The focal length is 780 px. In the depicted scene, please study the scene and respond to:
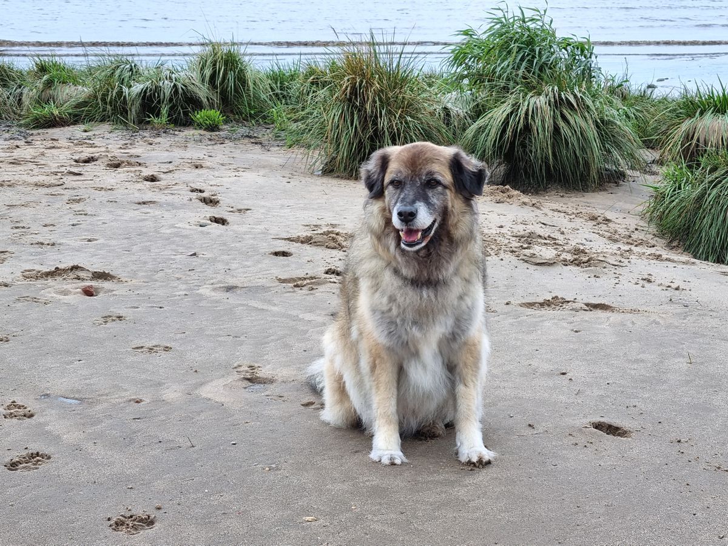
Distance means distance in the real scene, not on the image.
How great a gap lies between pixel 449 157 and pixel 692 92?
35.1 ft

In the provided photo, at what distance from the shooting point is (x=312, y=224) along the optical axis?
26.4 ft

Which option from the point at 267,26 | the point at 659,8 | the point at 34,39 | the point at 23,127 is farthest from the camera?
the point at 659,8

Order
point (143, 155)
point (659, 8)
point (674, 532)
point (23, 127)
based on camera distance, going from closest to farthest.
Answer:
point (674, 532), point (143, 155), point (23, 127), point (659, 8)

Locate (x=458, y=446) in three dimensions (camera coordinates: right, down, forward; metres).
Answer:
(0.47, 0.86, 3.85)

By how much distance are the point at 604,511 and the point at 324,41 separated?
27856mm

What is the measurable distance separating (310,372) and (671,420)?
80.6 inches

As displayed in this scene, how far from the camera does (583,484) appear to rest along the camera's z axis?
351 cm

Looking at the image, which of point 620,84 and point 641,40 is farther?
point 641,40

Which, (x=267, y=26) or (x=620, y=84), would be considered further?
(x=267, y=26)

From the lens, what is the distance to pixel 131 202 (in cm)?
841

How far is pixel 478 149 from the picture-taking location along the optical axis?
10.5 metres

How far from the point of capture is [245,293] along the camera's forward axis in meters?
6.23

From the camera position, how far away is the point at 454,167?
12.9 ft

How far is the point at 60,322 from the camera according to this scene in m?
5.38

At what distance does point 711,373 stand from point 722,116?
692 centimetres

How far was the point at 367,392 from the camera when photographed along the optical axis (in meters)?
4.04

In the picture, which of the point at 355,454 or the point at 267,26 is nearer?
the point at 355,454

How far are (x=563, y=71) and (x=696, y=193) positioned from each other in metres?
2.92

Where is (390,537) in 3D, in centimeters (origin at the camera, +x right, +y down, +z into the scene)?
(11, 105, 306)

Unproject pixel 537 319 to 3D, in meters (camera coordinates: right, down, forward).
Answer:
(1.30, 0.35, 5.80)

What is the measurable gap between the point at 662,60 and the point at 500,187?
17.6m

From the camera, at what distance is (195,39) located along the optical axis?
1206 inches
